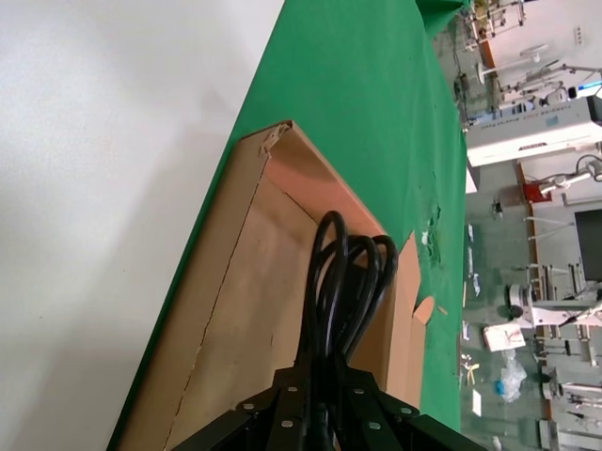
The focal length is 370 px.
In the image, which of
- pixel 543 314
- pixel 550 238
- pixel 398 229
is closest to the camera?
pixel 398 229

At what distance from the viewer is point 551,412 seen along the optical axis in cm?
596.8

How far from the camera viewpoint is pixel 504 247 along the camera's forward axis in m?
5.123

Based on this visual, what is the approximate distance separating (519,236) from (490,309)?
2.885 meters

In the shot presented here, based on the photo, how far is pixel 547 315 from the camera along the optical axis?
464.3 centimetres

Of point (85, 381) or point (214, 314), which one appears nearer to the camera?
point (85, 381)

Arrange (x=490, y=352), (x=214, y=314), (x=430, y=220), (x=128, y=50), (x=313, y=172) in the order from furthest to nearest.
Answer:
1. (x=490, y=352)
2. (x=430, y=220)
3. (x=313, y=172)
4. (x=214, y=314)
5. (x=128, y=50)

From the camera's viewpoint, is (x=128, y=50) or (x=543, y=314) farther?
(x=543, y=314)

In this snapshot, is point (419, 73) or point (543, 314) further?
point (543, 314)

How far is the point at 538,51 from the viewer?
17.239 ft

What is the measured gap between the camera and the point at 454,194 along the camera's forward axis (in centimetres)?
75.0

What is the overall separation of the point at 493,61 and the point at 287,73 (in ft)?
20.816

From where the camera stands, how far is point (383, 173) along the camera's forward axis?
47.3 cm

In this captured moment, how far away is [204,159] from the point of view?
235 millimetres

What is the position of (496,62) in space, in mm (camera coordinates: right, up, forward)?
(2894, 2484, 5466)

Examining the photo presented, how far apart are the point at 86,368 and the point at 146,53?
169mm

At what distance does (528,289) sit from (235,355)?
5.562 meters

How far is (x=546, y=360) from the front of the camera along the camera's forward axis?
6.335m

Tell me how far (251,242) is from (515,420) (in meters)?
5.392

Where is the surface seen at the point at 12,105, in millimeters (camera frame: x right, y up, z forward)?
(-121, 51, 152)

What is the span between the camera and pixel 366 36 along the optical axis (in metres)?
0.480

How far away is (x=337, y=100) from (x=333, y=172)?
6.17 inches

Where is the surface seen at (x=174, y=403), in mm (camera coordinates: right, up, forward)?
(-54, -74, 154)
